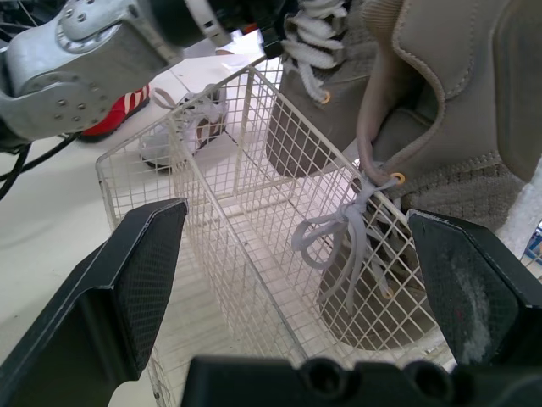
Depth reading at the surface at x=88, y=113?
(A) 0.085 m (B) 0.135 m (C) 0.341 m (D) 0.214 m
(D)
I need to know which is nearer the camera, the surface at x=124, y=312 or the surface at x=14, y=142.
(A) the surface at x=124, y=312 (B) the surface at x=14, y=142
(A)
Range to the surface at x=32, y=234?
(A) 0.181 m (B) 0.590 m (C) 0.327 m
(C)
